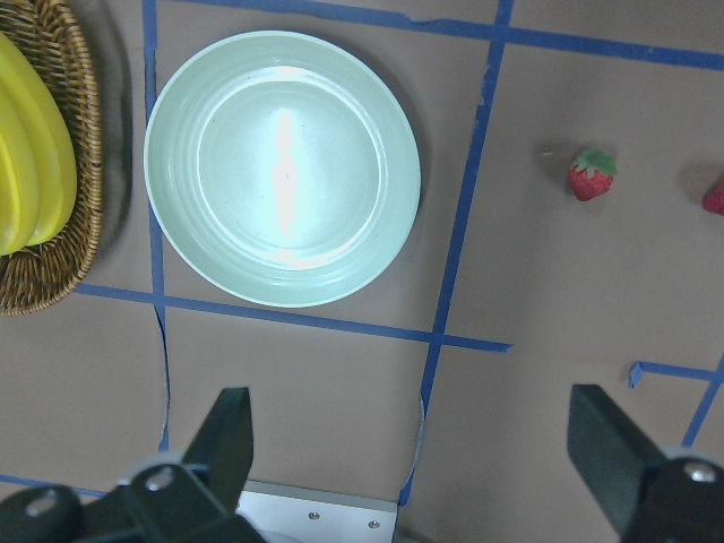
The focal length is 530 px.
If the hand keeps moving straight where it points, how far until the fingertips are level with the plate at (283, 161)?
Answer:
roughly 24.3 cm
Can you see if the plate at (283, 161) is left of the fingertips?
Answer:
yes
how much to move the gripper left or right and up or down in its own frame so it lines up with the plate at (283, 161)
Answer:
left by 8.1 cm, then up by 6.9 cm
